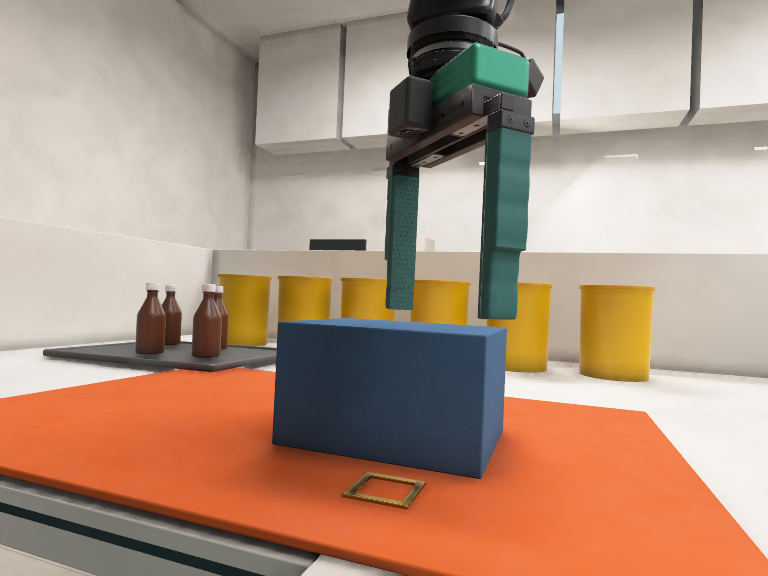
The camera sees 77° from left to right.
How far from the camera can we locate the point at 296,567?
310 mm

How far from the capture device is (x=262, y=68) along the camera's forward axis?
15.217ft

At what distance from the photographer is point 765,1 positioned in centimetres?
326.8

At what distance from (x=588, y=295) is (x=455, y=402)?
0.83m

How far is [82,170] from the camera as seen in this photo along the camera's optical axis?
3.38m

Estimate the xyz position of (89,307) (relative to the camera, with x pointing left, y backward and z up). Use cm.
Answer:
(84.9, -138.9, -5.6)

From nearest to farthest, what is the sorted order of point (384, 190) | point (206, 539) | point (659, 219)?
1. point (206, 539)
2. point (659, 219)
3. point (384, 190)

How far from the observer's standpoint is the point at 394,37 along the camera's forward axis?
13.721 ft

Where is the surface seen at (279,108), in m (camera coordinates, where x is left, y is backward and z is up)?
(0.988, -4.560, 1.698)

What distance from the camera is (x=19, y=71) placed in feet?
9.75

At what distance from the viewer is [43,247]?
1.26m

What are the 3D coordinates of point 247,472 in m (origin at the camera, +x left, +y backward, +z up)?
(0.121, -0.427, -0.163)

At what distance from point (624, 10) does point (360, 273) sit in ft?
10.93

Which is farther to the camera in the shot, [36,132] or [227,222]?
[227,222]

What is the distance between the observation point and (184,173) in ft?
14.08

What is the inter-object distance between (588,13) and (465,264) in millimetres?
3186

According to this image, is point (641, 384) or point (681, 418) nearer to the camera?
point (681, 418)

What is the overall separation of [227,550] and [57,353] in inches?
38.70

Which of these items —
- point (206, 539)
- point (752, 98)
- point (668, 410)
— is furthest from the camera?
point (752, 98)

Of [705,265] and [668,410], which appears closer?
[668,410]

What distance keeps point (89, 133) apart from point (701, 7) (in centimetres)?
443.9

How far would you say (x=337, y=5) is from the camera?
4106mm

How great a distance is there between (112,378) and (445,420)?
71.5cm
